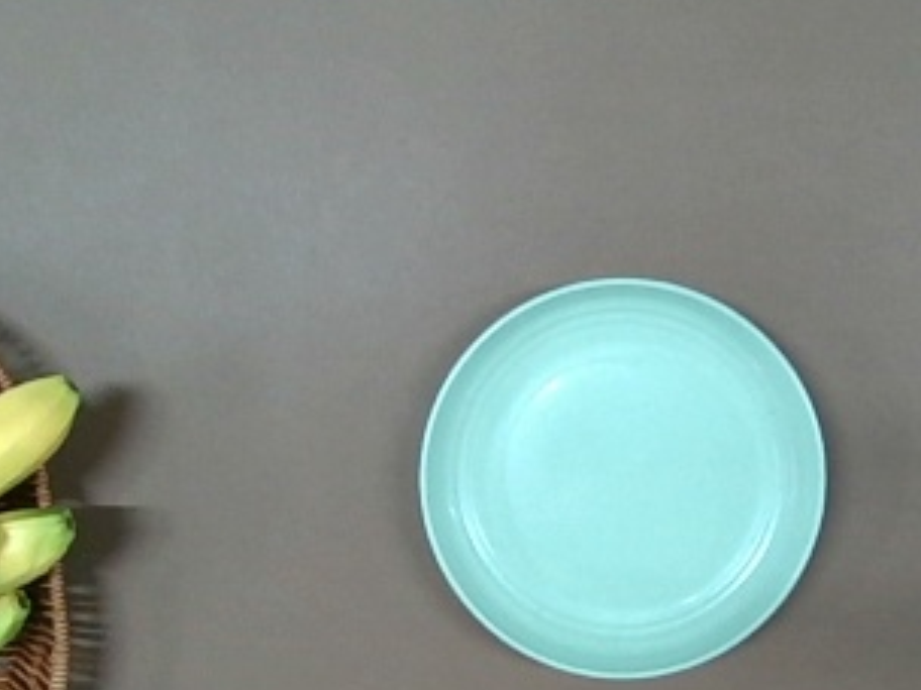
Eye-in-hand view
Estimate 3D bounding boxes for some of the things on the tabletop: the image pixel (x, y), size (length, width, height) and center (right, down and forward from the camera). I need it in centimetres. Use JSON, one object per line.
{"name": "turquoise plate", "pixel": [622, 476], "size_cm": [19.3, 19.3, 2.0], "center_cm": [8.0, 6.7, 58.3]}

